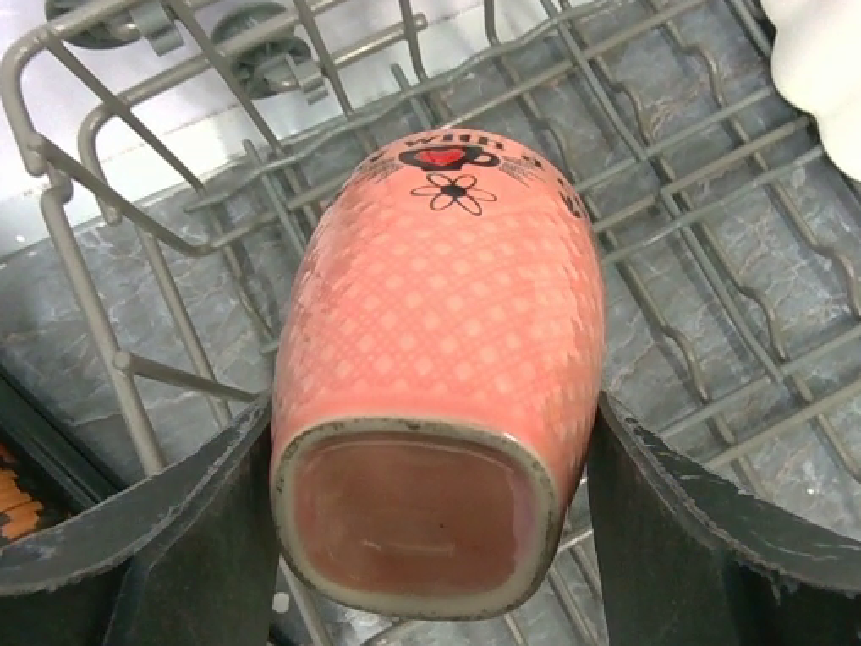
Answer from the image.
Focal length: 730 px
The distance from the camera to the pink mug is 110 mm.
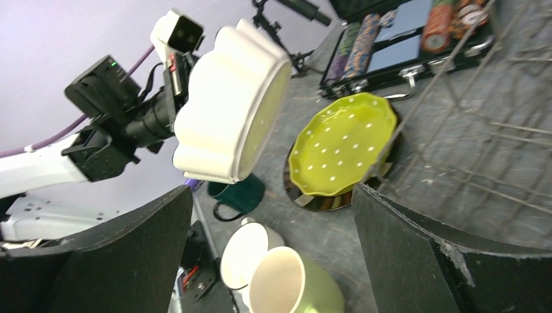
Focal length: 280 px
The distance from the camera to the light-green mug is 350 mm.
